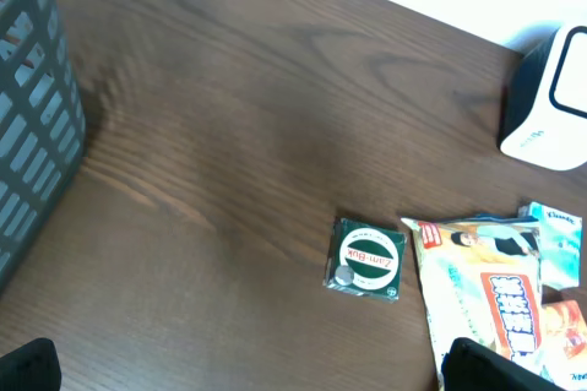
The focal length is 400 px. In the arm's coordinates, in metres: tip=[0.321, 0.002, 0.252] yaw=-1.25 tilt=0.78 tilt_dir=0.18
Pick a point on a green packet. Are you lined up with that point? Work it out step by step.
Green packet: at (365, 246)
Where the gripper would land if lowered straight down: (202, 353)
Gap right in the picture ≈ 0.141 m
Gap up in the picture ≈ 0.092 m
Picture right, in the arm's axes = (cos(yaw), sin(yaw)) = (cos(-1.25), sin(-1.25)) = (0.315, -0.949)
Picture up, in the arm's axes = (-sin(yaw), cos(yaw)) = (0.949, 0.315)
Move = gap right × picture right + gap up × picture up = 0.141 × (0.315, -0.949) + 0.092 × (0.949, 0.315) = (0.132, -0.105) m
New position = tip + move = (0.321, 0.002) + (0.132, -0.105) = (0.453, -0.103) m
Length of the move = √(0.132² + (-0.105)²) = 0.169 m
Lined up (within 0.02 m)? 0.169 ≥ 0.02, so no
